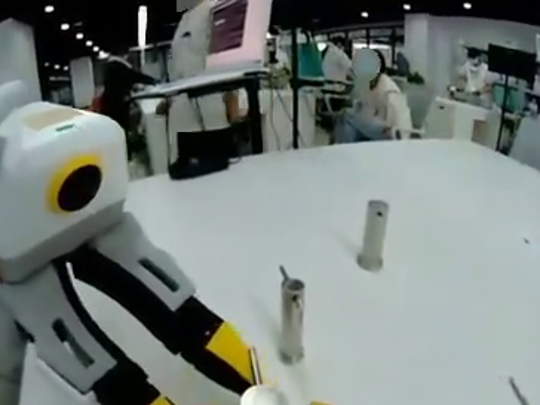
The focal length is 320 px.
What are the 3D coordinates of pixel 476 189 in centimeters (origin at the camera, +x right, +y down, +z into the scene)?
(38.6, -4.5, 50.1)

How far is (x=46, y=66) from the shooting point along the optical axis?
4083mm

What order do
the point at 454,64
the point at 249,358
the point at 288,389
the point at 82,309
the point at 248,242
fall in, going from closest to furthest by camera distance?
the point at 82,309 → the point at 249,358 → the point at 288,389 → the point at 248,242 → the point at 454,64

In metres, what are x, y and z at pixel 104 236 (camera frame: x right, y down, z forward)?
(-0.086, 0.015, 0.148)

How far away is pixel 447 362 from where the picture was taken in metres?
0.178

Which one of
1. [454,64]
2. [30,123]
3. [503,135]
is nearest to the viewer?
[30,123]

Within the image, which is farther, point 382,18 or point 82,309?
point 382,18

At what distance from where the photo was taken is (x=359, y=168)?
0.569 m

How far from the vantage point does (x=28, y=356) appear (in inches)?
7.19

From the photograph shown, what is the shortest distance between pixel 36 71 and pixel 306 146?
14.686 feet

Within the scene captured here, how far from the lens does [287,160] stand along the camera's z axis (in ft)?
2.031

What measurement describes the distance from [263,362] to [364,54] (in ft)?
7.848

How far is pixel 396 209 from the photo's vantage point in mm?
406

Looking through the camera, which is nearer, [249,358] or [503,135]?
[249,358]

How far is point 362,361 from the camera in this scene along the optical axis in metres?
0.188

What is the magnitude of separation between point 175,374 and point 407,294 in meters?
0.202

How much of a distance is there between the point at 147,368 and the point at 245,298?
3.96 inches

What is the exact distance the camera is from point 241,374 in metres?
0.133

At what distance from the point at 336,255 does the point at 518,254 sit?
0.249 meters

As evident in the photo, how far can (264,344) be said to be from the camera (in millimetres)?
206

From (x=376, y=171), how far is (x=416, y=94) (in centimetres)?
253.8

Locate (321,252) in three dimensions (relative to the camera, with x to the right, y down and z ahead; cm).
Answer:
(5.2, 5.0, 31.4)

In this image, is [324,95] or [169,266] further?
[324,95]
